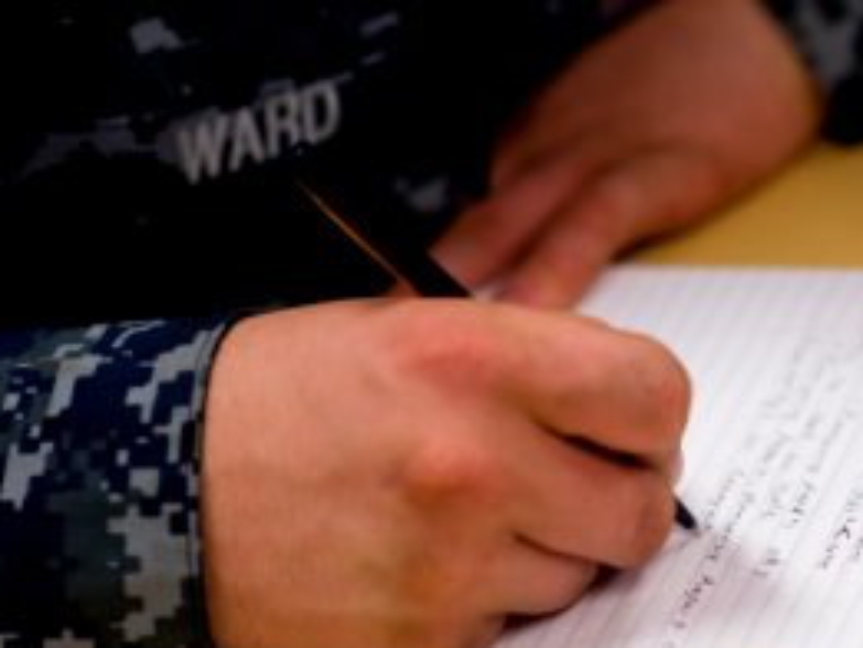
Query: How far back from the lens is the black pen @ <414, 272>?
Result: approx. 77.4 cm
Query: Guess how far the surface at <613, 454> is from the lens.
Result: approx. 74.1 cm
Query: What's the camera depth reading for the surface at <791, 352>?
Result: approx. 83.8 cm
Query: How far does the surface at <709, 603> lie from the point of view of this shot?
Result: approx. 73.3 cm
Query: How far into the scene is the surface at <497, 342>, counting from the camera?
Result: approx. 72.4 cm
